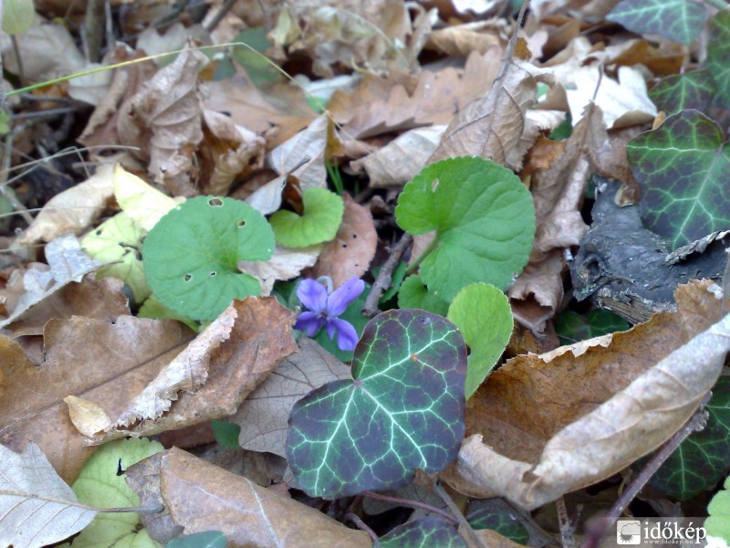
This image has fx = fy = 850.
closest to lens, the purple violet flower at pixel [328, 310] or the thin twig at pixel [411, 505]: The thin twig.
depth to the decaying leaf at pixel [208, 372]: 20 centimeters.
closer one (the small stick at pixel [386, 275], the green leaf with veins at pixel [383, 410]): The green leaf with veins.
